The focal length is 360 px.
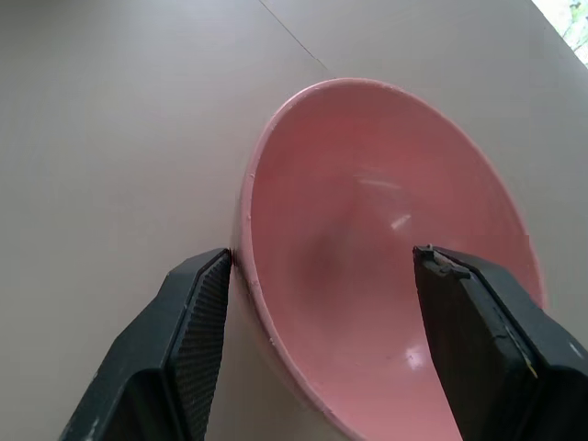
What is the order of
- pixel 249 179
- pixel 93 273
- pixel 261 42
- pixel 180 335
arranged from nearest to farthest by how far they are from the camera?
1. pixel 180 335
2. pixel 249 179
3. pixel 93 273
4. pixel 261 42

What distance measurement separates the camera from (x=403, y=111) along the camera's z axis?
0.511 ft

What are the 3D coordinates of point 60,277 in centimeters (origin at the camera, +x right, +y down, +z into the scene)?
(-8.0, 2.0, 12.6)

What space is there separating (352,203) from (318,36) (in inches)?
5.34

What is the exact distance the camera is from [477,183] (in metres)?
0.165

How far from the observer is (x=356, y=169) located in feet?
0.551

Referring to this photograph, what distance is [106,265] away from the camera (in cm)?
13.4

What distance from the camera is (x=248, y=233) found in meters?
0.092

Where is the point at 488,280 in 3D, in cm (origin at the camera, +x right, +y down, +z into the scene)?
(4.0, 1.2, 7.2)

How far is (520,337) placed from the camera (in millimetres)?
61

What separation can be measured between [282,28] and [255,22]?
0.73 inches

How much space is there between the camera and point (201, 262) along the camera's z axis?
8.6 cm

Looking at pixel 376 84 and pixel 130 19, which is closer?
pixel 376 84

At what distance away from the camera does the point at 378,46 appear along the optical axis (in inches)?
10.69

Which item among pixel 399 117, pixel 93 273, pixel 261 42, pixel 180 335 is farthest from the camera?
pixel 261 42

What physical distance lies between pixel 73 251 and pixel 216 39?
0.136m

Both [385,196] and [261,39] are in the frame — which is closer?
[385,196]

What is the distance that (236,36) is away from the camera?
0.678ft

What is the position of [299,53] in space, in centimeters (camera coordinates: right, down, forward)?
(0.7, -10.6, 22.7)

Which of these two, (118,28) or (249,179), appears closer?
(249,179)

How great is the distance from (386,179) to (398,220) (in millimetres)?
21

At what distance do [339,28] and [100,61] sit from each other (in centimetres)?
16.7

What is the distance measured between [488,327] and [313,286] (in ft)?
0.301
